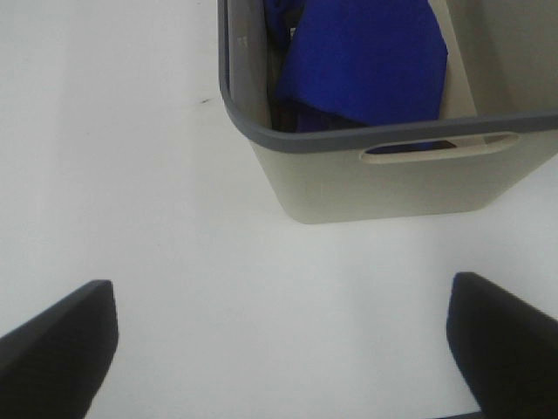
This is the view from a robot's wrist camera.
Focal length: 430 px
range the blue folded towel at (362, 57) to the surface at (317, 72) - 5 cm
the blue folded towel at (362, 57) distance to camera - 42 cm
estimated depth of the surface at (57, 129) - 51 cm
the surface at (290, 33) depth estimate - 50 cm
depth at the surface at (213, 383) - 39 cm
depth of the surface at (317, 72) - 42 cm
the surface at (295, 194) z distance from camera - 33 cm
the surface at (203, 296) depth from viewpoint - 42 cm
